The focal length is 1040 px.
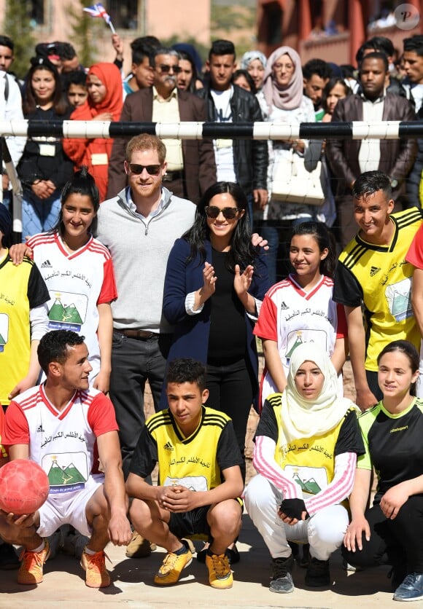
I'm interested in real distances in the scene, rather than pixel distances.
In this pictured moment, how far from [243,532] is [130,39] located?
33.1 meters

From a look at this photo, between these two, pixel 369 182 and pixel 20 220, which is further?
pixel 20 220

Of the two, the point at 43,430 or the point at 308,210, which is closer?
the point at 43,430

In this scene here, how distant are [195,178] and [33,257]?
208 centimetres

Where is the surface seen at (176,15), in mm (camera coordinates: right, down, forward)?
(-1363, -11146, 40250)

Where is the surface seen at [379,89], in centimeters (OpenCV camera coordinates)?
(136, -174, 846)

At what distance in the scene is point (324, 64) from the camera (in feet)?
33.7

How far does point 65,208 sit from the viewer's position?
6242 millimetres

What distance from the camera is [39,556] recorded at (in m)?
5.70

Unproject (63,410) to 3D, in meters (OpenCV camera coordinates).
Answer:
(-0.83, 0.59, 5.81)

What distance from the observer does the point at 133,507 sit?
569 cm

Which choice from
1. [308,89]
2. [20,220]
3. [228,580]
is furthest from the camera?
[308,89]

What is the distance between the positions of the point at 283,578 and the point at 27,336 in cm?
202

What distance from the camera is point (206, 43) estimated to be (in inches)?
1649

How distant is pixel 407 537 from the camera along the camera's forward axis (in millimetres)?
5484

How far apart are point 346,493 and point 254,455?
0.55 m

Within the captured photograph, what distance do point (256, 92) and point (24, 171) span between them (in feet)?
9.66

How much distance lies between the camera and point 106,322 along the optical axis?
6.27 m

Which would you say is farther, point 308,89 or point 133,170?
point 308,89

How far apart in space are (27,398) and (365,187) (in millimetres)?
2254

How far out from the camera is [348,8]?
3547 centimetres

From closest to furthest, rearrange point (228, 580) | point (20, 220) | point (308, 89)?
point (228, 580) < point (20, 220) < point (308, 89)

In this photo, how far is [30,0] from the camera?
1443 inches
